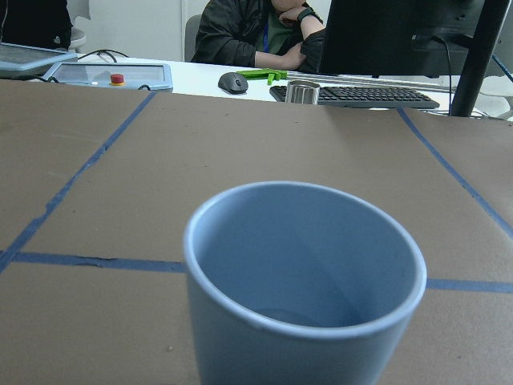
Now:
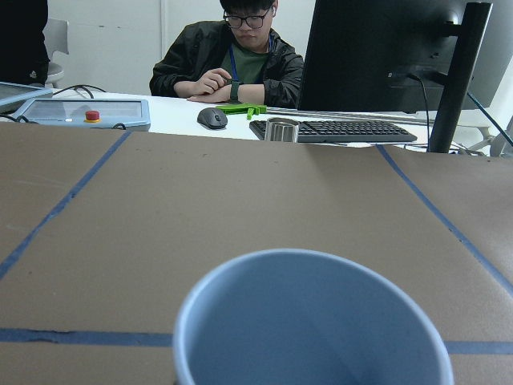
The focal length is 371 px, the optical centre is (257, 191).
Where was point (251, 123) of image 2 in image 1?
[271, 88]
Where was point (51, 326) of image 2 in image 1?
[96, 253]
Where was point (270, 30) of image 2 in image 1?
out of view
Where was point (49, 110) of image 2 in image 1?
[75, 73]
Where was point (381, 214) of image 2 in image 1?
[396, 171]
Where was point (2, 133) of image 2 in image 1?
[36, 92]
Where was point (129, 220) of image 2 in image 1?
[158, 171]
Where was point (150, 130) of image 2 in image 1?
[174, 92]
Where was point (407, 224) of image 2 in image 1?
[422, 181]
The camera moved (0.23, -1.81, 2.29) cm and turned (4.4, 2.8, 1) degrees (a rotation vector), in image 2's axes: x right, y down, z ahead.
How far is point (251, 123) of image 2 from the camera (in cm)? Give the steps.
Match in image 1: (271, 88)
Lens distortion: small
Without the rotation = (271, 88) rotated by (-4.4, -2.8, -1) degrees = (251, 118)
Parallax in y = 118 − 123 = -5 px, too small to triangulate
Estimated depth ≈ 98.3 cm
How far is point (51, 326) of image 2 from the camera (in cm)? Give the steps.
Match in image 1: (96, 253)
Lens distortion: small
Without the rotation = (96, 253) rotated by (-4.4, -2.8, -1) degrees = (72, 288)
Parallax in y = 288 − 326 = -38 px
Pixels from centre = 288 − 191 = 97 px
Depth = (focal length × move down − pixels from centre × move ahead) / parallax = (371 × (-1.81) − 97 × 2.29) / (-38) = (-671.51 − 222.13) / (-38) = -893.64 / (-38) = 23.5 cm
